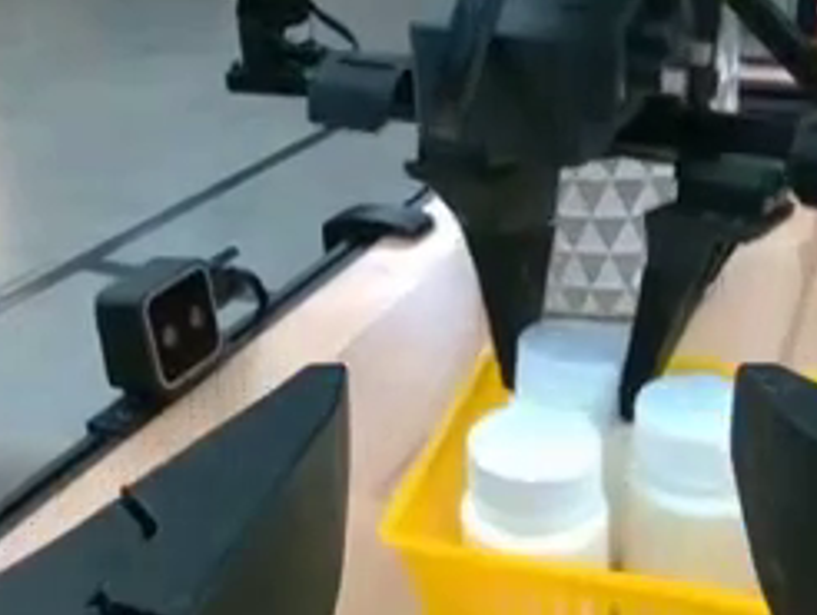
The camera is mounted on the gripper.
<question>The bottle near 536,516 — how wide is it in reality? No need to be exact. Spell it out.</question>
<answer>Three centimetres.</answer>
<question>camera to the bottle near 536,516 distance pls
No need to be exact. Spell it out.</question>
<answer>Twenty-eight centimetres.</answer>
